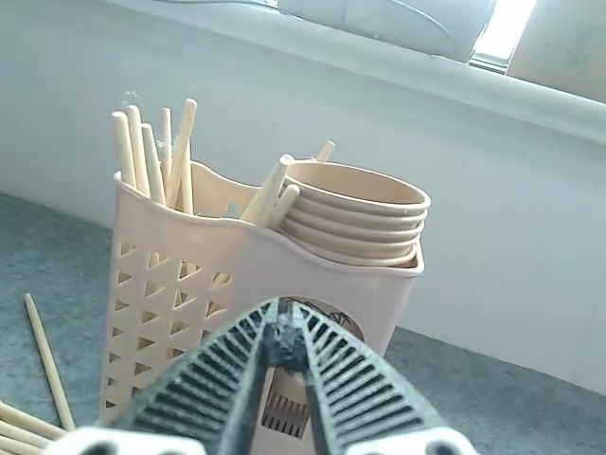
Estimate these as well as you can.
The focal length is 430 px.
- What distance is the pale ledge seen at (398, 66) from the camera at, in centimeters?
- Somewhere near 39.8cm.
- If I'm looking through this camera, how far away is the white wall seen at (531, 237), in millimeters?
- The camera is 425mm from the white wall seen at (531, 237).
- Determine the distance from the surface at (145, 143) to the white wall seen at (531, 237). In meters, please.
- Around 0.374m.
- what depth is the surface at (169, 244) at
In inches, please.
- It's about 7.5in away.
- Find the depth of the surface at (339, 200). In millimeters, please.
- Approximately 170mm.
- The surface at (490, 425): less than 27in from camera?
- Yes
